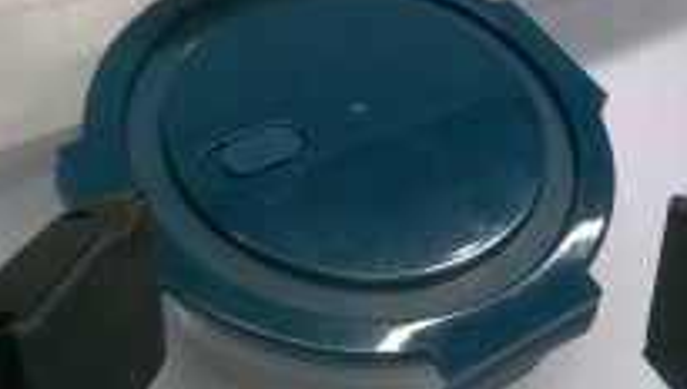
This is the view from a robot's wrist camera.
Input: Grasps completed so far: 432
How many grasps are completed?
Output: So far, 432 grasps have been completed.
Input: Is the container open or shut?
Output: Shut, with the lid on.
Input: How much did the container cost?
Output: Can't tell from the photo.
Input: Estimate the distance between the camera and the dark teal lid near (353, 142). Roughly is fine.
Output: approximately 20 centimetres
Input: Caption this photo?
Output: A round container with a dark teal lid sits on a pale surface between two dark gripper fingers.
